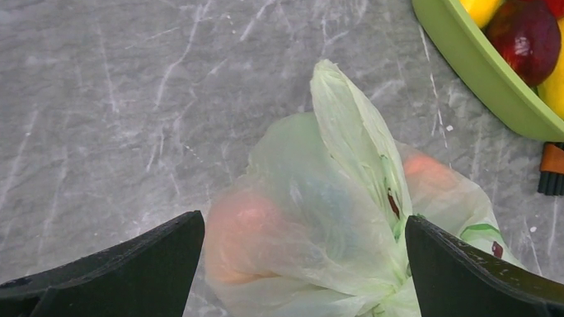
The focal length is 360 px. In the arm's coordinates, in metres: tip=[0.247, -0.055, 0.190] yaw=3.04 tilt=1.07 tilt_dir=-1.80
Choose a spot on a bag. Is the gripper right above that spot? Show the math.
Bag: pixel (332, 227)
Spot straight below the gripper: (281, 228)
Offset right in the image ≈ 0.030 m
Offset up in the image ≈ 0.000 m
Image right, in the arm's axes = (cos(yaw), sin(yaw)) = (cos(3.04), sin(3.04)) = (-0.995, 0.101)
Image up, in the arm's axes = (-sin(yaw), cos(yaw)) = (-0.101, -0.995)
Move = offset right × image right + offset up × image up = 0.030 × (-0.995, 0.101) + 0.000 × (-0.101, -0.995) = (-0.030, 0.003) m
New position = tip + move = (0.247, -0.055) + (-0.030, 0.003) = (0.217, -0.052) m
Distance to move = √((-0.030)² + 0.003²) = 0.030 m
Lined up (within 0.02 m)? 0.030 ≥ 0.02, so no
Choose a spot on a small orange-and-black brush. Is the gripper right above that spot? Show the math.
Small orange-and-black brush: pixel (561, 170)
Spot straight below the gripper: (281, 228)
Offset right in the image ≈ 0.314 m
Offset up in the image ≈ 0.069 m
Image right, in the arm's axes = (cos(yaw), sin(yaw)) = (cos(3.04), sin(3.04)) = (-0.995, 0.101)
Image up, in the arm's axes = (-sin(yaw), cos(yaw)) = (-0.101, -0.995)
Move = offset right × image right + offset up × image up = 0.314 × (-0.995, 0.101) + 0.069 × (-0.101, -0.995) = (-0.319, -0.037) m
New position = tip + move = (0.247, -0.055) + (-0.319, -0.037) = (-0.072, -0.092) m
Distance to move = √((-0.319)² + (-0.037)²) = 0.321 m
Lined up (within 0.02 m)? 0.321 ≥ 0.02, so no
